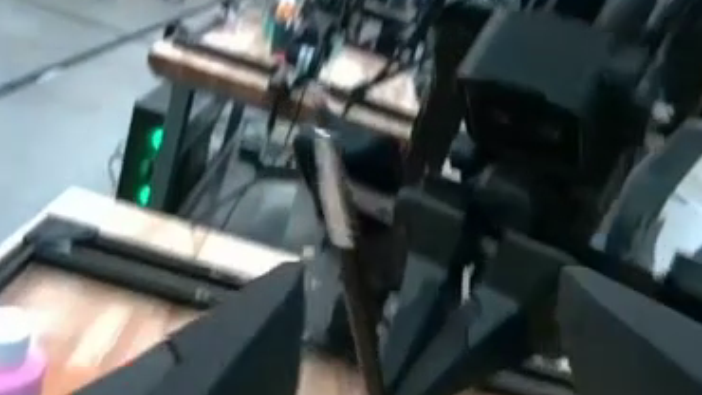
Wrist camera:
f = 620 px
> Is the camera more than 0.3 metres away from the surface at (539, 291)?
no
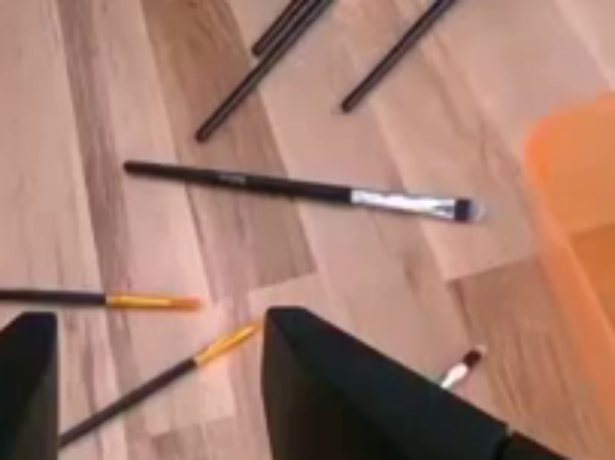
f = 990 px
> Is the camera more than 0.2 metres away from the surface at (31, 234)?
yes
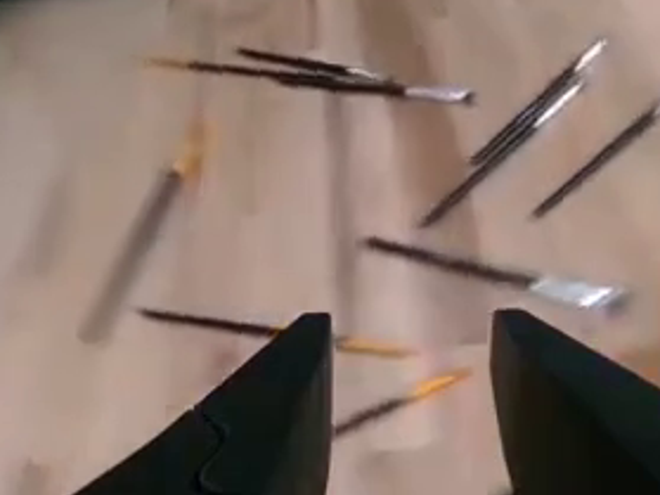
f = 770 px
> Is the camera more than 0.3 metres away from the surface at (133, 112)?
yes
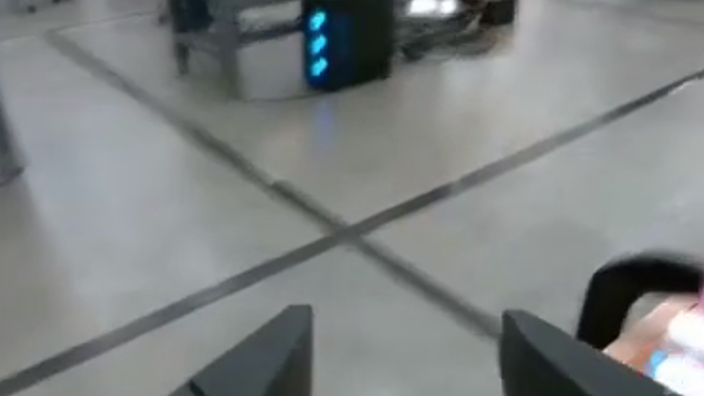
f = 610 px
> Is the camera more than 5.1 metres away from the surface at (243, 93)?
no
